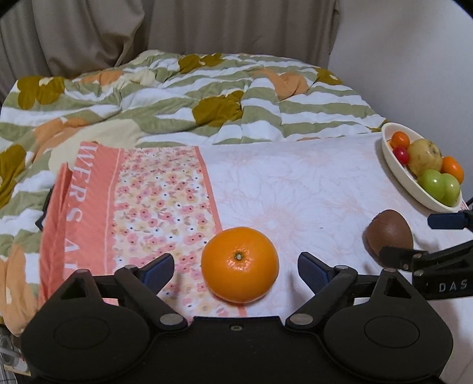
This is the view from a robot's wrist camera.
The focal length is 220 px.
Q1. Could you tell me the width of the orange seen at (240,261)? Tell me briefly.
A1. Just about 56 millimeters.

Q2. What distance is the white bowl from the camera at? Tell me briefly.
A2. 243 millimeters.

